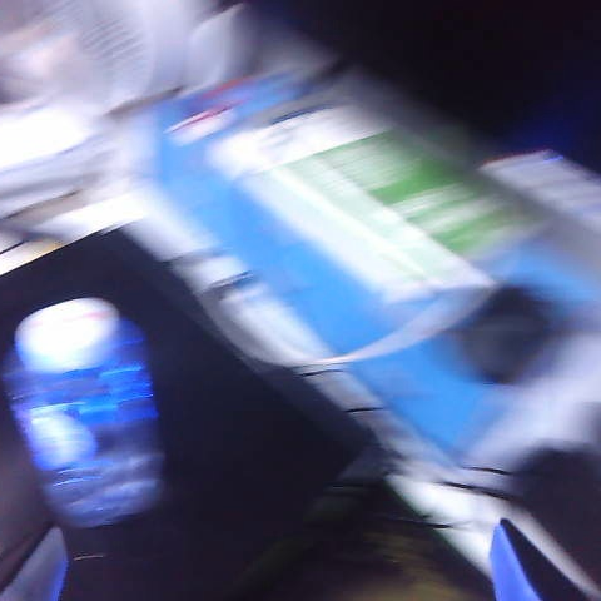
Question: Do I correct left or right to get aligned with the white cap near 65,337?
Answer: left

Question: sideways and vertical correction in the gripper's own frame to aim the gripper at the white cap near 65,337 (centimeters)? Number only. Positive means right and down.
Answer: -22.4, 20.2

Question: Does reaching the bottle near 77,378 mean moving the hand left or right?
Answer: left

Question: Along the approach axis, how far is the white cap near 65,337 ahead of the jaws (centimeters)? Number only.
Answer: 33.2

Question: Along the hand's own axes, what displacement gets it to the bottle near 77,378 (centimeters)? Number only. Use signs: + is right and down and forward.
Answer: -20.2, 21.5, 29.4

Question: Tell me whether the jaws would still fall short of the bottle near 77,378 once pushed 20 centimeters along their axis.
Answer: yes

